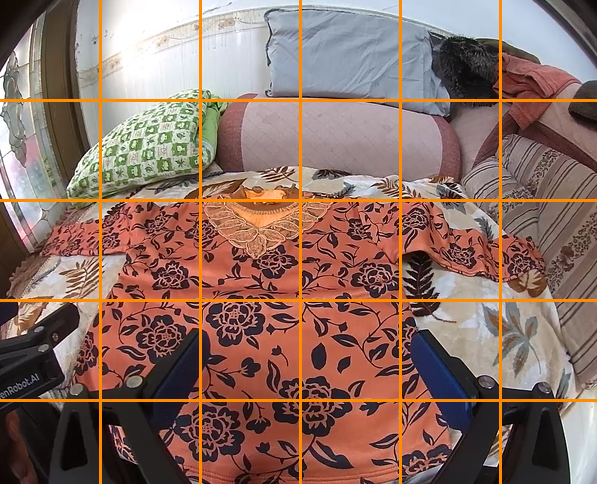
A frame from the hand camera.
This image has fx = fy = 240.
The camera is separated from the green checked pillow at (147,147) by 54.9 centimetres.
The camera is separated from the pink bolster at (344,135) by 66.6 centimetres.
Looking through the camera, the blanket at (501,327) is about 26.9 centimetres away.
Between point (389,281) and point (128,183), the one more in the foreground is point (389,281).
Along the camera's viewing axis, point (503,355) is 23.1 centimetres out.
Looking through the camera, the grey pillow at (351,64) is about 63.9 centimetres away.
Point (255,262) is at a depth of 39.1 centimetres.
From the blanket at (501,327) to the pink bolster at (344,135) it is 63.4 centimetres.
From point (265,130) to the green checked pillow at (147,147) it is 35.5 centimetres.
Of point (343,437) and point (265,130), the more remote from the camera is point (265,130).
